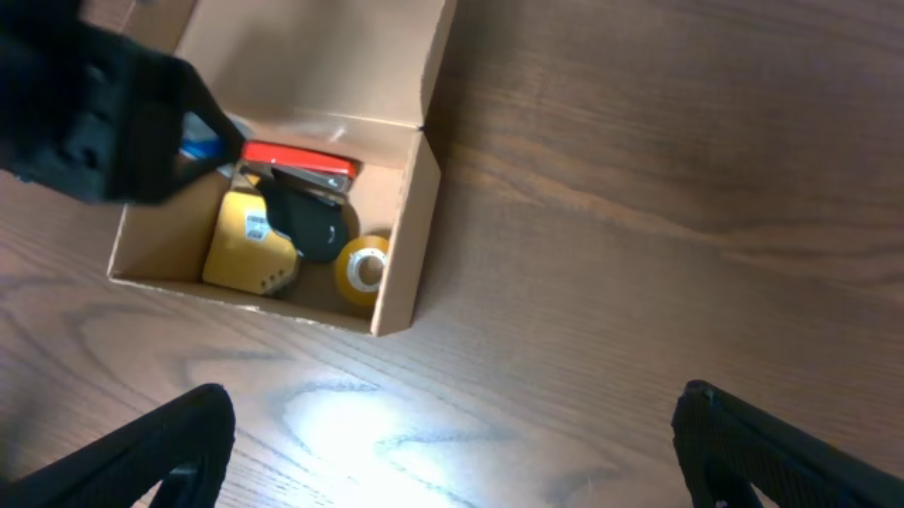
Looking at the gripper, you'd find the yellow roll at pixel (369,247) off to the left in this shot.
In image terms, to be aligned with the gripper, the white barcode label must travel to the right.
